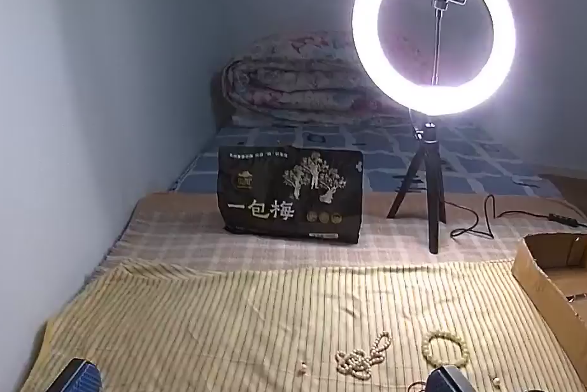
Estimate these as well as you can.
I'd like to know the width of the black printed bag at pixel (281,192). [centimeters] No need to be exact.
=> That'd be about 14cm.
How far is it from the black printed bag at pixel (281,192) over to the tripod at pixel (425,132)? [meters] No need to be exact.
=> approx 0.25m
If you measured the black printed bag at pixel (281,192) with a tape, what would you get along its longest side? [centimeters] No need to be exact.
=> Around 24cm, longest side.
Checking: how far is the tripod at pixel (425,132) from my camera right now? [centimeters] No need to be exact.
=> Somewhere near 56cm.
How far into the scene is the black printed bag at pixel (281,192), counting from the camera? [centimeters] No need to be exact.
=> Roughly 62cm.
